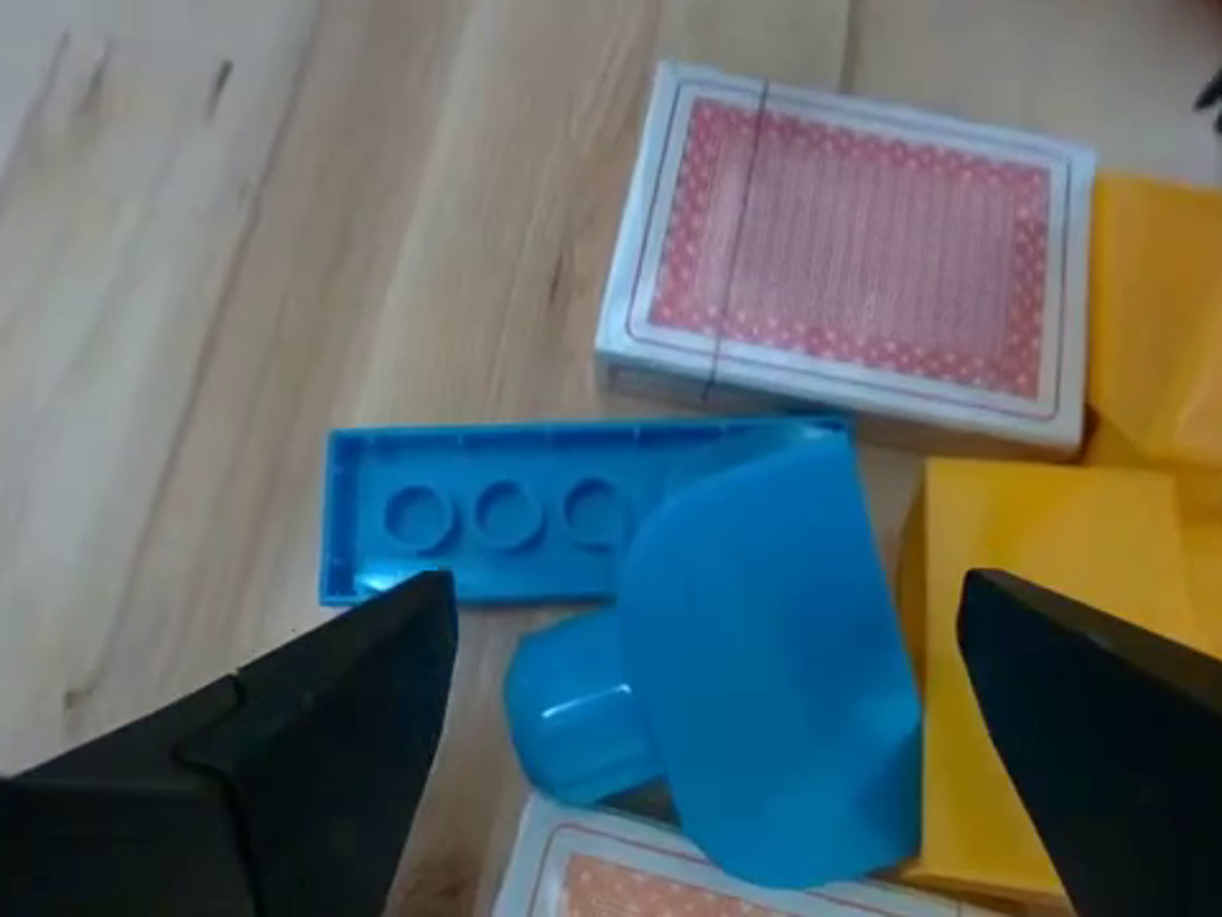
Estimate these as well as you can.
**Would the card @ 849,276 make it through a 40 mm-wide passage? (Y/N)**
N

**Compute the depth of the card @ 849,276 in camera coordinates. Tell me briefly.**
I'd say 157 mm.

